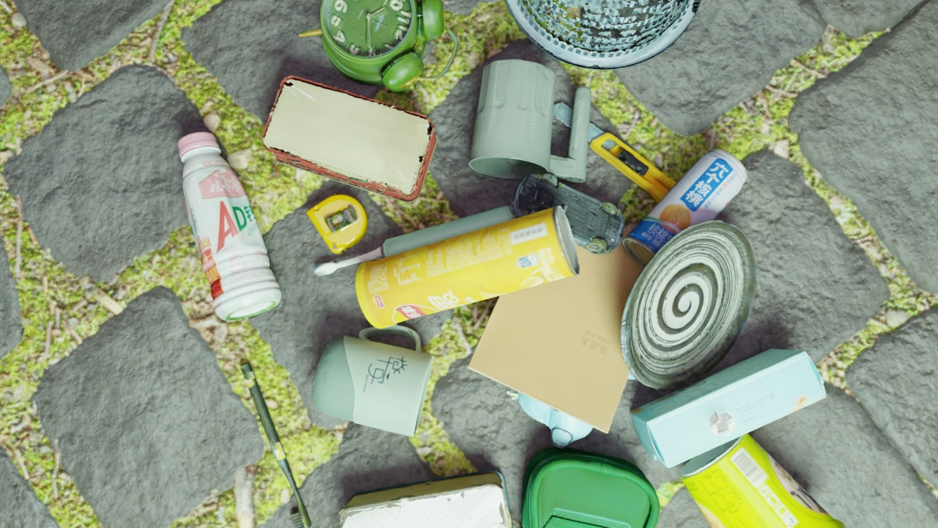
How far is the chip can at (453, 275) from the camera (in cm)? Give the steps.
Edge pixels: (357, 299), (573, 238)
Real size across the line of sight ≈ 22.1 cm
Size in the image = √((573 − 357)² + (299 − 238)²) = 224 px
Focal length ≈ 670 px
Depth = focal length × real size ÷ size in the image = 670 × 22.1 ÷ 224 = 66.1 cm
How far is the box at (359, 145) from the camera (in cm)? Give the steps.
Edge pixels: (269, 114), (429, 163)
Real size across the line of sight ≈ 17.5 cm
Size in the image = √((429 − 269)² + (163 − 114)²) = 167 px
Depth = focal length × real size ÷ size in the image = 670 × 17.5 ÷ 167 = 70.2 cm
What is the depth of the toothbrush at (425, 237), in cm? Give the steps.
Edge pixels: (315, 270), (512, 210)
Real size across the line of sight ≈ 22.0 cm
Size in the image = √((512 − 315)² + (270 − 210)²) = 206 px
Depth = focal length × real size ÷ size in the image = 670 × 22.0 ÷ 206 = 71.6 cm
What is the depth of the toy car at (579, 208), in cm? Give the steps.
Edge pixels: (517, 188), (622, 238)
Real size across the line of sight ≈ 11.9 cm
Size in the image = √((622 − 517)² + (238 − 188)²) = 116 px
Depth = focal length × real size ÷ size in the image = 670 × 11.9 ÷ 116 = 68.7 cm
